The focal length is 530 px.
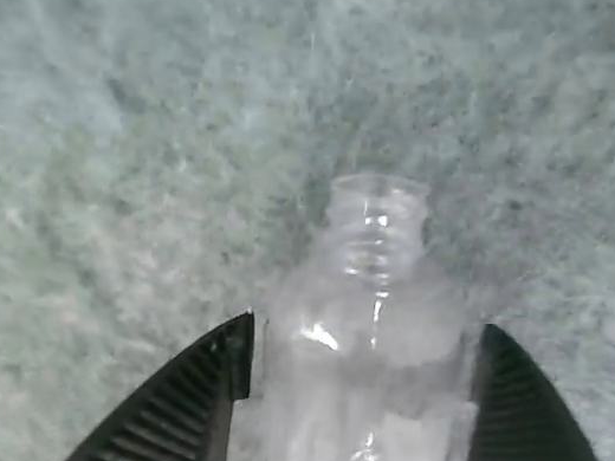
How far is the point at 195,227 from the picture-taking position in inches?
5.08

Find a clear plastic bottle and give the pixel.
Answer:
[376,242]

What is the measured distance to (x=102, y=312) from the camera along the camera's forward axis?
139mm

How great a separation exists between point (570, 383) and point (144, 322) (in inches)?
4.56

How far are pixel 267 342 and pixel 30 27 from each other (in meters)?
0.087

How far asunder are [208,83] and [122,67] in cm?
1.8

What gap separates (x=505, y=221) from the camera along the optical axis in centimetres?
12.7

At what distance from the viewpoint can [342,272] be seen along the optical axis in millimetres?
123

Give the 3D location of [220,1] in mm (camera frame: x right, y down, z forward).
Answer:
(-18, -46, 111)

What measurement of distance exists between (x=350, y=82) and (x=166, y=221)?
54 mm

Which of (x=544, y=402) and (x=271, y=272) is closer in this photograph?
(x=544, y=402)

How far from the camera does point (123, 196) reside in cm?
12.7

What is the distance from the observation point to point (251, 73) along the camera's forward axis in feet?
0.379

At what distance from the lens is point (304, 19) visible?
11.1 centimetres

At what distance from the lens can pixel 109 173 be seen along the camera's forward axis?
124 millimetres

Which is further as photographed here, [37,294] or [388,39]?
[37,294]

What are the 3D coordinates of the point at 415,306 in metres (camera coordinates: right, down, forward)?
(0.026, 0.018, 0.126)
